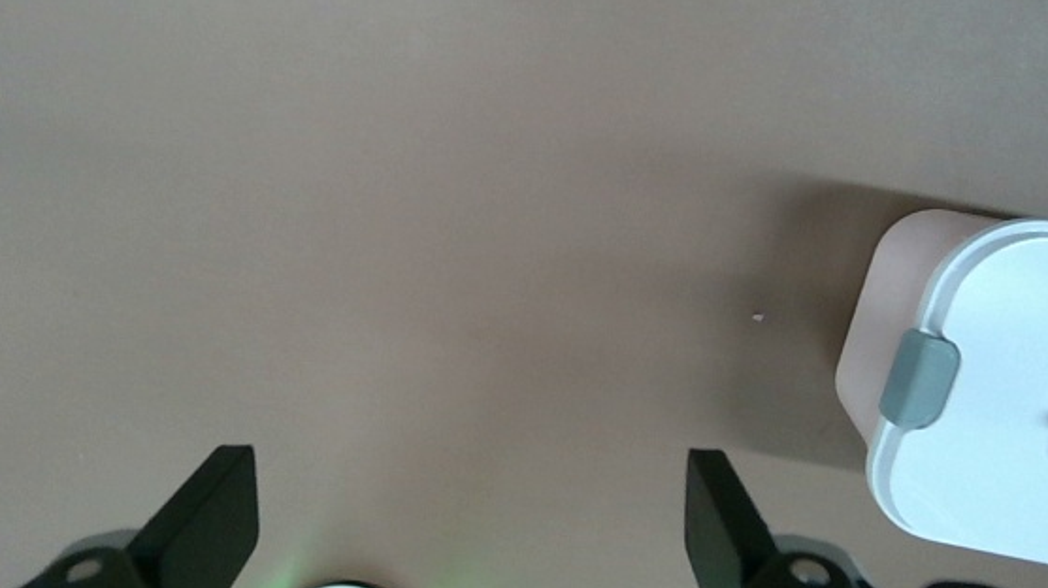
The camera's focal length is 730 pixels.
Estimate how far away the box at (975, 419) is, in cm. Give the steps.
Physical span ≈ 23.2 cm
Edge pixels: (975, 217), (975, 547)
Span in the image = 547 − 217 = 330 px
Depth = focal length × physical span / span in the image = 730 × 23.2 / 330 = 51.3 cm
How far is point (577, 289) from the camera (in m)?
0.637
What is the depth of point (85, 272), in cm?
64.7
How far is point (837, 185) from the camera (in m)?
0.608
